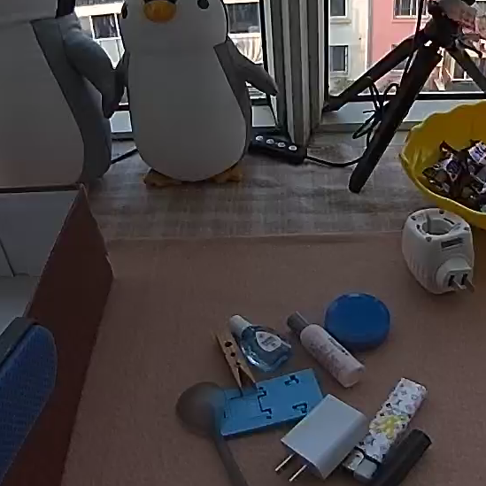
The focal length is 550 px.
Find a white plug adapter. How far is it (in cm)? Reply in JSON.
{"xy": [440, 251], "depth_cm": 41.5}
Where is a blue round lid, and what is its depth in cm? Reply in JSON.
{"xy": [356, 319], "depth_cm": 40.4}
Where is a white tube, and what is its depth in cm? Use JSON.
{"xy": [326, 349], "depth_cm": 37.6}
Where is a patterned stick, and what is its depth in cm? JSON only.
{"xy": [397, 413], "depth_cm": 33.6}
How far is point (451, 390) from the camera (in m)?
0.357
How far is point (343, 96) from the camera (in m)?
0.619
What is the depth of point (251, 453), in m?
0.328
